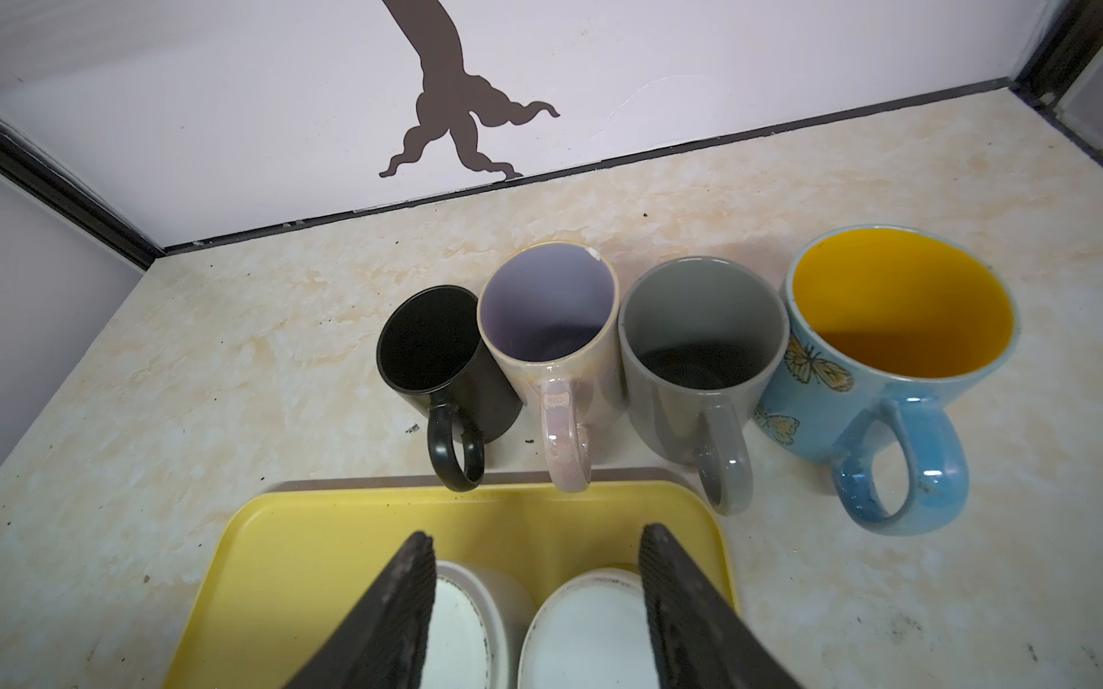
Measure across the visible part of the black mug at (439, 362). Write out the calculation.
Real span ≈ 13.0 cm
Opposite edges: (411, 296), (484, 468)
Span in the image = √((484 - 411)² + (468 - 296)²) = 187 px
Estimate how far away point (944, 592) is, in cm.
20.4
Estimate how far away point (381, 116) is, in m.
0.479
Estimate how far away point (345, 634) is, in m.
0.063
